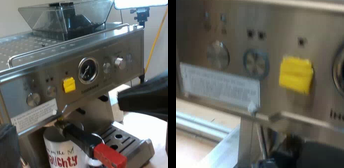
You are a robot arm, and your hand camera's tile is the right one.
Looking at this photo, what's the depth of the plain yellow tag located at (295,74), in millimetres? Answer: 191 mm
How about the plain yellow tag located at (295,74), does it exceed 44 mm across? Answer: No
Can you tell how far the white label located at (219,84) is from the camera, in millimetres? Answer: 226 mm
